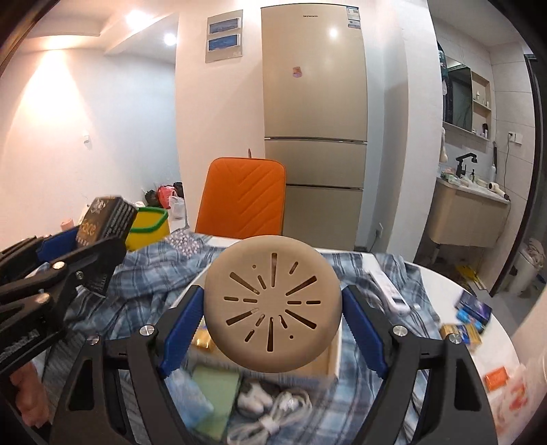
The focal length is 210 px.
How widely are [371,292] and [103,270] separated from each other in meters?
0.381

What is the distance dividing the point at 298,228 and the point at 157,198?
7.851 feet

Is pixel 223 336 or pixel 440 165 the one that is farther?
pixel 440 165

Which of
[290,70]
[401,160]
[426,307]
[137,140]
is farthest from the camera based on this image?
[137,140]

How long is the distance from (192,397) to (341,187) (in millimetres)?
1053

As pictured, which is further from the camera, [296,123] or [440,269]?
[440,269]

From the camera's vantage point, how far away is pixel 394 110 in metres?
1.004

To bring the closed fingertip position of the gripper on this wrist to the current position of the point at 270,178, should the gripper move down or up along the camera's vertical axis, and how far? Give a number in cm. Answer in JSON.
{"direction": "up", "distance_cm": 20.0}

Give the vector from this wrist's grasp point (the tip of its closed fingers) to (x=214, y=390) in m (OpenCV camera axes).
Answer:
(-0.070, 0.152, 0.060)

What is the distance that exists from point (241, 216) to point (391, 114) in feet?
3.889

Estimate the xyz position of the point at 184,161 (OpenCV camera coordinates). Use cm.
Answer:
(-79.2, -62.4, 169.2)

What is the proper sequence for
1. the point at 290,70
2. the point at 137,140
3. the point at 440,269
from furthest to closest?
the point at 137,140
the point at 440,269
the point at 290,70

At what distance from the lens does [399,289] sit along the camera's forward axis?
0.353 meters

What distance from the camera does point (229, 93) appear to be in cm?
134.9

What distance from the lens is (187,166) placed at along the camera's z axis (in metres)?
1.712

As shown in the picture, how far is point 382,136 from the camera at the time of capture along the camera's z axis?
4.222ft

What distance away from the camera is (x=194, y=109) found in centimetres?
145.1

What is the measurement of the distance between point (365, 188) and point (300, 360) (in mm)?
1623

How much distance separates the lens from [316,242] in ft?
3.957

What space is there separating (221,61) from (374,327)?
184.5cm

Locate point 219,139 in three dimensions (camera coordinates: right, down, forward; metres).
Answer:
(-0.430, -0.736, 1.547)

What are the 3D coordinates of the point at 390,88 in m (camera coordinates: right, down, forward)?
(0.782, -0.951, 1.001)

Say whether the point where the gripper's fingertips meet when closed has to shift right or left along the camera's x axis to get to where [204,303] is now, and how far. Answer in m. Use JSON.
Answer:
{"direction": "left", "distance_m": 0.038}

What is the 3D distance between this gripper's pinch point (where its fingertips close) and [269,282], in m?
0.024

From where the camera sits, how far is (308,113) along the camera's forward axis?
2.938 feet

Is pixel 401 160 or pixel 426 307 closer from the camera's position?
pixel 426 307

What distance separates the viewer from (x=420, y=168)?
3.065 ft
